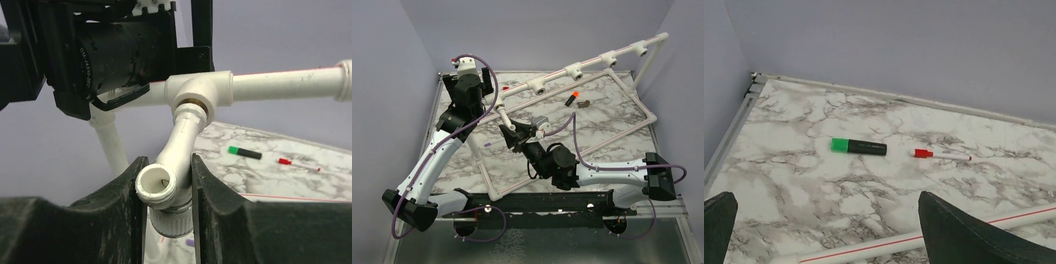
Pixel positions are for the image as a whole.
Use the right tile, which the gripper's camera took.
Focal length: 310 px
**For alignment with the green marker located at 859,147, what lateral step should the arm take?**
Right: 41 millimetres

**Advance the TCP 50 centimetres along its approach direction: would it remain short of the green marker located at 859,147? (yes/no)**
No

